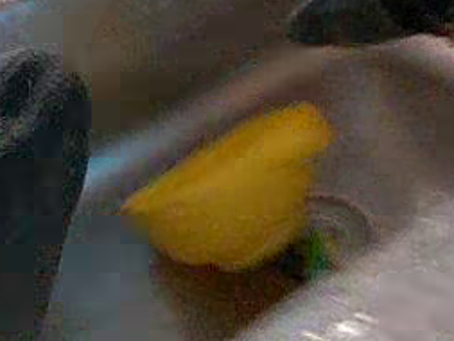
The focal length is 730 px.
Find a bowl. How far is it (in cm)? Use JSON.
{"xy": [228, 191], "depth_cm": 39.5}
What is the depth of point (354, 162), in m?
0.471
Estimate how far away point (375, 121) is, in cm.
49.7
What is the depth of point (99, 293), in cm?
41.5
